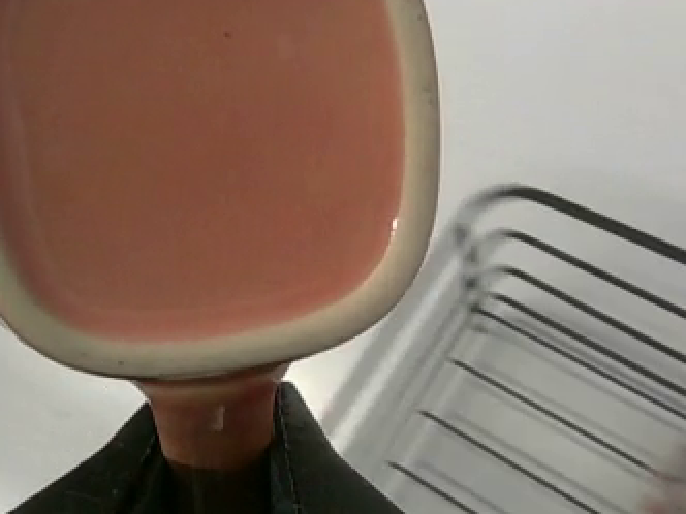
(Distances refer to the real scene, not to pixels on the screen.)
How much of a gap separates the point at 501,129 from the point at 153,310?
0.41 meters

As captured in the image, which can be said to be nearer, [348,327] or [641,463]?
[348,327]

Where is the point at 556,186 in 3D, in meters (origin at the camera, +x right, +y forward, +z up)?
(0.117, 0.465, 0.038)

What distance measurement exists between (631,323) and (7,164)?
395 millimetres

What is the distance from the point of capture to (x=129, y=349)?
9.2 centimetres

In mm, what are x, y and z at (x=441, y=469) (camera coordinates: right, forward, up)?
(50, 419, -109)

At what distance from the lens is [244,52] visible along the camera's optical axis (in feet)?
0.31

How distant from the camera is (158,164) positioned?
0.09 m

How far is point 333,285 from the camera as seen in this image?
9.8 cm

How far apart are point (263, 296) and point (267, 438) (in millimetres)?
27

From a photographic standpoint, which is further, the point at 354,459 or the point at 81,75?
the point at 354,459

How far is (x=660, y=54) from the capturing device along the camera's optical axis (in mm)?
485

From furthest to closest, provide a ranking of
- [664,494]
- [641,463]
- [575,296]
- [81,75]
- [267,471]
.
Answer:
[575,296]
[641,463]
[664,494]
[267,471]
[81,75]

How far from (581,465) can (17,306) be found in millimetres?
372

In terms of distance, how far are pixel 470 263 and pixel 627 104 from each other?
0.13m

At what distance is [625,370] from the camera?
42.6 cm

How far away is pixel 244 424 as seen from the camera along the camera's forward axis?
0.11m

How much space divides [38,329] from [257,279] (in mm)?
26

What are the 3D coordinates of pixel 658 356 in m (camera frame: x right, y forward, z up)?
(0.158, 0.426, -0.051)

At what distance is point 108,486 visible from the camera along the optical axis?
9.1 cm

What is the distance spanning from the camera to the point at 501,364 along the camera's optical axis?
0.43 m

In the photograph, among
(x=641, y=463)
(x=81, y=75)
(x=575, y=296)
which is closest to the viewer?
(x=81, y=75)

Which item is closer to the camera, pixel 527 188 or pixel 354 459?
pixel 354 459
